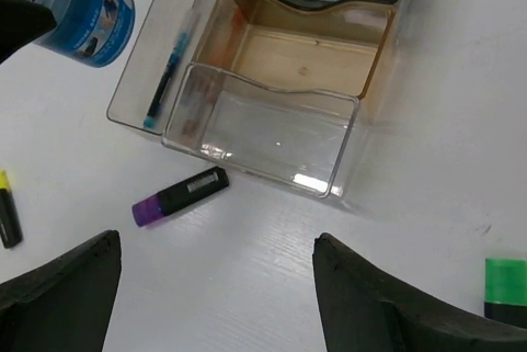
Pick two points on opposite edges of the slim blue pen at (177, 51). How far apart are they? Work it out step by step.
Real size: about 14.6 cm
Endpoints: (147, 128), (194, 10)
Apparent size = sqrt((194 - 147)^2 + (128 - 10)^2) = 127 px
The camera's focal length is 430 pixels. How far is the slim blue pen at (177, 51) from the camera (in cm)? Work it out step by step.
Distance = focal length * real size / apparent size = 430 * 14.6 / 127 = 49.4 cm
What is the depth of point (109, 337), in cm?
44.0
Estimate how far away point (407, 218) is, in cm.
35.3
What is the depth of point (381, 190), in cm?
36.5
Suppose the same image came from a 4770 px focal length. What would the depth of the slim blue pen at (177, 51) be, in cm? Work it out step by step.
Distance = focal length * real size / apparent size = 4770 * 14.6 / 127 = 548.4 cm
